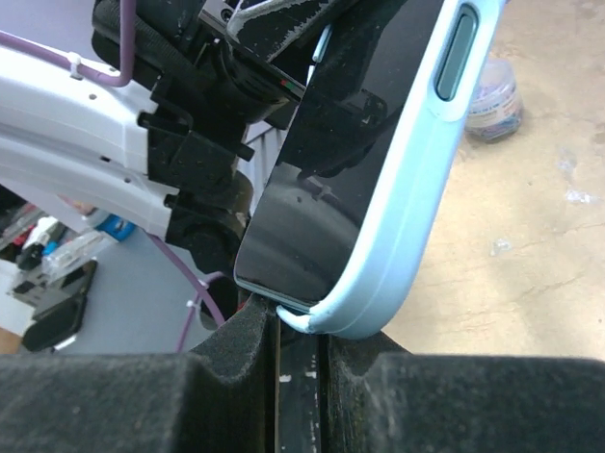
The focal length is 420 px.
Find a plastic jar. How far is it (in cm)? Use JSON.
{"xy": [495, 110], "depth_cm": 37.7}
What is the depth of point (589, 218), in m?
0.311
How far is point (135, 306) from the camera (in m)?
0.596
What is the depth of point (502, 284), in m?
0.321
